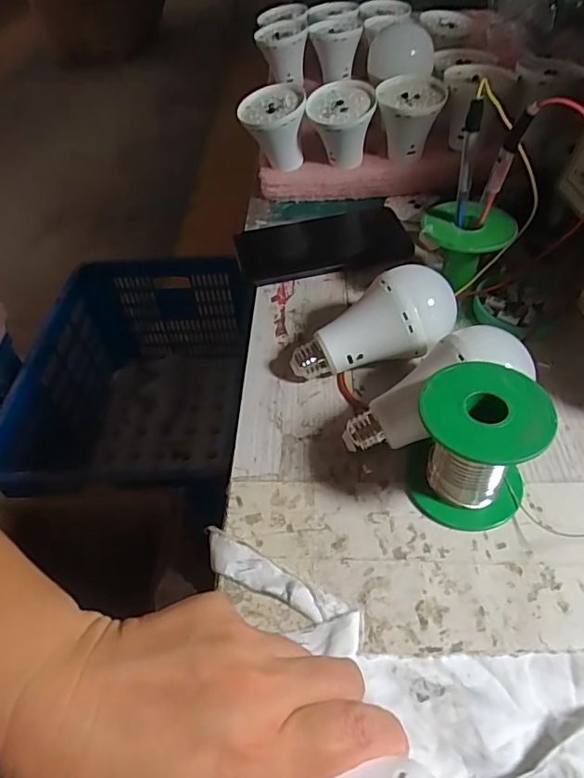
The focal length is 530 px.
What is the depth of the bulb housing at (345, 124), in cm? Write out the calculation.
Opposite edges: (345, 79), (345, 169)
True span ≈ 8.9 cm
Span in the image = 169 - 79 = 90 px
Depth = focal length · true span / span in the image = 530 · 8.9 / 90 = 52.4 cm
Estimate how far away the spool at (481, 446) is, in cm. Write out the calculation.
Opposite edges: (481, 362), (481, 531)
True span ≈ 9.7 cm
Span in the image = 531 - 362 = 169 px
Depth = focal length · true span / span in the image = 530 · 9.7 / 169 = 30.4 cm
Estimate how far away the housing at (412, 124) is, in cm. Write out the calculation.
Opposite edges: (412, 75), (412, 160)
True span ≈ 8.4 cm
Span in the image = 160 - 75 = 85 px
Depth = focal length · true span / span in the image = 530 · 8.4 / 85 = 52.4 cm
